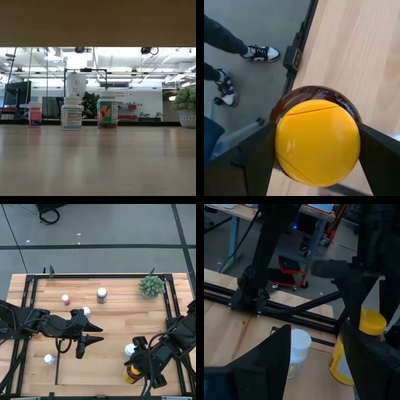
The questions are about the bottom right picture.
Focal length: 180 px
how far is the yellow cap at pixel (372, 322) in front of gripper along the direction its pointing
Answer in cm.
14 cm

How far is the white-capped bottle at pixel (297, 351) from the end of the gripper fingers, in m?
0.20 m

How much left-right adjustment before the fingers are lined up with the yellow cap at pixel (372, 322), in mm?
Right 91 mm

